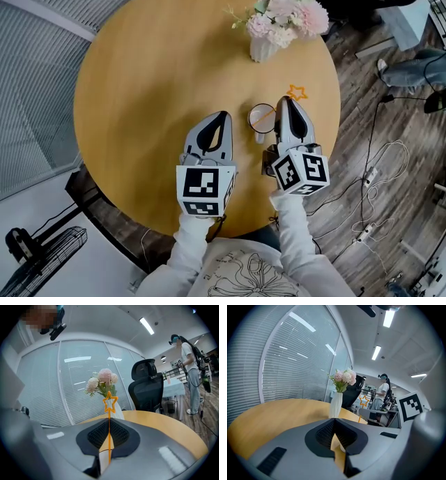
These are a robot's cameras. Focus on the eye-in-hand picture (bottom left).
Comparing the spot at (139, 360) and the spot at (137, 418), the smaller distance from the camera belongs to the spot at (137, 418).
The spot at (74, 393) is at a depth of 63.7 cm.
The depth of the spot at (143, 353) exceeds that of the spot at (138, 357) by 68.4 cm.
From the viewpoint of this photo, the spot at (67, 396) is 59.0 cm away.
In camera coordinates, the spot at (63, 411) has a depth of 52.0 cm.
The segment joining the spot at (74, 393) and the spot at (137, 418) has a length of 78.9 cm.
Between the spot at (138, 357) and the spot at (139, 360), the distance is 16.3 cm.
